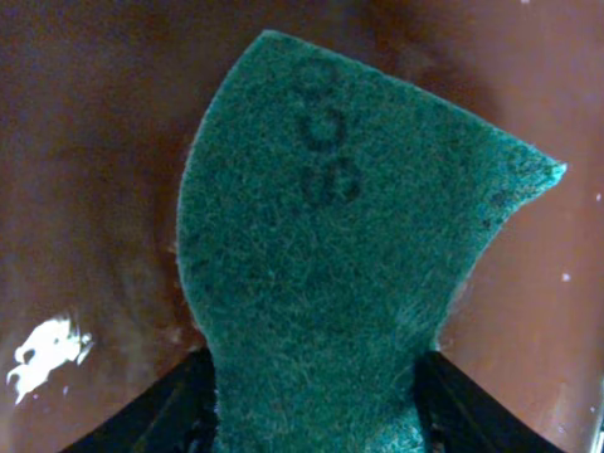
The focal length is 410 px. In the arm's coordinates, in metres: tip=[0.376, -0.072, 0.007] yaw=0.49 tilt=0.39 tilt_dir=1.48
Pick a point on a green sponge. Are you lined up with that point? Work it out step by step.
Green sponge: pixel (355, 186)
Spot straight below the gripper: (314, 371)
Gap right in the picture ≈ 0.007 m
Gap up in the picture ≈ 0.043 m
Picture right, in the arm's axes = (cos(yaw), sin(yaw)) = (cos(0.49), sin(0.49)) = (0.882, 0.471)
Picture up, in the arm's axes = (-sin(yaw), cos(yaw)) = (-0.471, 0.882)
Move = gap right · picture right + gap up · picture up = 0.007 · (0.882, 0.471) + 0.043 · (-0.471, 0.882) = (-0.014, 0.041) m
Target = tip + move = (0.376, -0.072) + (-0.014, 0.041) = (0.362, -0.031) m
Distance to move = √((-0.014)² + 0.041²) = 0.043 m
Lined up (within 0.02 m)? 0.043 ≥ 0.02, so no
